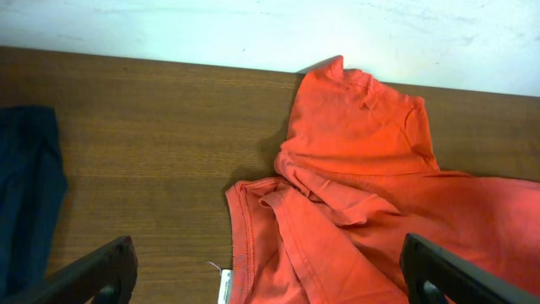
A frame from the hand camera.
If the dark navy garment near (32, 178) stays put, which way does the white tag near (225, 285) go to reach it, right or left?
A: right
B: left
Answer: B
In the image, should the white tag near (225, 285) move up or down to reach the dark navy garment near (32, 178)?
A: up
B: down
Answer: A
